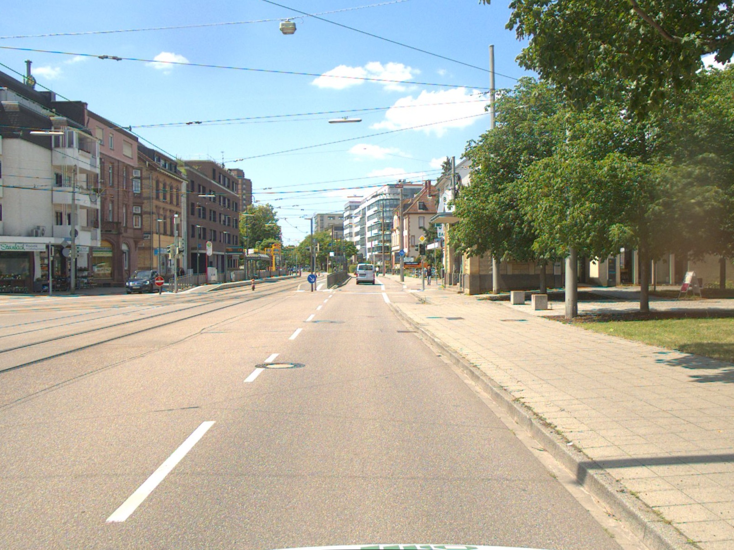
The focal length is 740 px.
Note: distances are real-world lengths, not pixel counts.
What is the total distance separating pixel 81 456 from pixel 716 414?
5.67 m

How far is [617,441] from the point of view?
6.07 metres

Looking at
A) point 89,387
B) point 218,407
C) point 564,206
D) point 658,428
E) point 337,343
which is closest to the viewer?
point 658,428

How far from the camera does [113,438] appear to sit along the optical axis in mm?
6839

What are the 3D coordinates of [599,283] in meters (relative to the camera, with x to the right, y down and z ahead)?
(12.76, 0.46, 40.34)

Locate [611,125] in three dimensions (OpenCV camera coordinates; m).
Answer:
(6.58, -3.84, 19.82)

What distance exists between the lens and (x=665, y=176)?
1814cm

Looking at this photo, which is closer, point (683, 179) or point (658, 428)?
point (658, 428)

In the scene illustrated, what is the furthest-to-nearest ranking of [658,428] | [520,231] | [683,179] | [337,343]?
[520,231] > [683,179] > [337,343] > [658,428]

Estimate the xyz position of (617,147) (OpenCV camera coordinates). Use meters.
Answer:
(7.01, -3.40, 20.57)

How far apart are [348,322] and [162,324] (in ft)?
18.4

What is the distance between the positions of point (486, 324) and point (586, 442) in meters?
13.3

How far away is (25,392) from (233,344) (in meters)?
6.28

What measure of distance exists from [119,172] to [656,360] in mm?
67357

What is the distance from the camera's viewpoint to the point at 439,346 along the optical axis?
602 inches

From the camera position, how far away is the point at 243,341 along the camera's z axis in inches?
643

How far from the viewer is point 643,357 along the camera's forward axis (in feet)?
36.8

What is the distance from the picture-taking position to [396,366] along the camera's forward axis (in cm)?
1191

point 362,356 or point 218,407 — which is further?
point 362,356

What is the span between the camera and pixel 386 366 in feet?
39.0

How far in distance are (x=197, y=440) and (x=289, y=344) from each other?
8795mm

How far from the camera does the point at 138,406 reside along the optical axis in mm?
8524

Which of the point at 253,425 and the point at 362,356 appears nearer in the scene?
the point at 253,425
